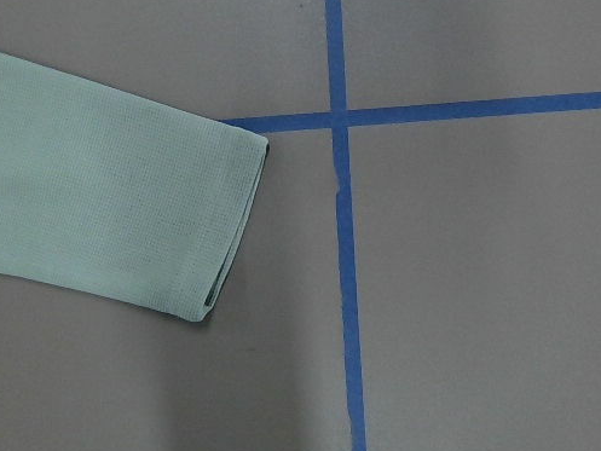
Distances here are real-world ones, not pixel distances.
The distance of the spot at pixel [285, 27] from the spot at pixel [535, 270] is about 21 cm.
In the real scene, the spot at pixel [336, 279] and the spot at pixel [435, 238] are separated by 7 cm, point to point.
The z-distance from the camera to the spot at pixel [336, 279] is 34 cm.
From the look of it, the spot at pixel [24, 252] is 37 cm from the camera.
The depth at the spot at pixel [417, 134] is 34 cm.
The distance from the camera to the spot at pixel [435, 238] comes out to 34 cm.
The camera sees the spot at pixel [285, 27] at a depth of 35 cm.
The camera sees the spot at pixel [261, 188] at a depth of 35 cm.
